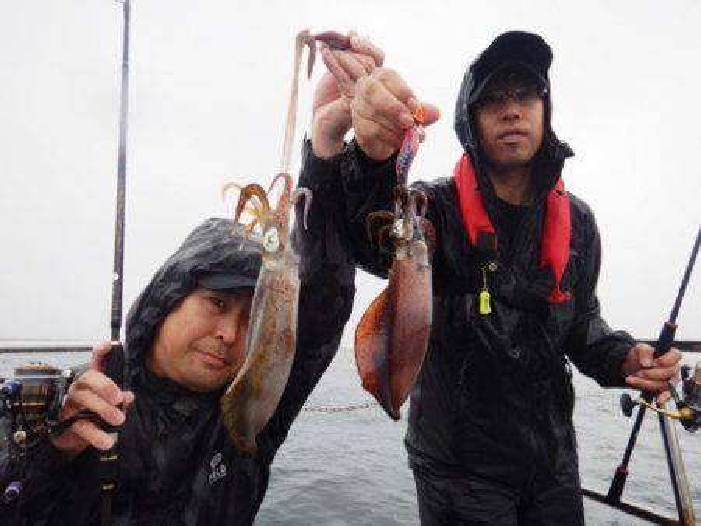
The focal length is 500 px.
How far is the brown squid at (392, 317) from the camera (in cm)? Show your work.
Opposite edges: (415, 190), (384, 410)
Actual size: about 24.6 cm
Size in the image = sqrt((415 - 384)^2 + (410 - 190)^2) = 222 px
Distance from the camera = focal length * actual size / size in the image = 500 * 24.6 / 222 = 55.4 cm
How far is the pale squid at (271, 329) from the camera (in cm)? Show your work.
Opposite edges: (255, 182), (250, 452)
Actual size: about 28.1 cm
Size in the image = sqrt((255 - 250)^2 + (452 - 182)^2) = 270 px
Distance from the camera = focal length * actual size / size in the image = 500 * 28.1 / 270 = 52.0 cm
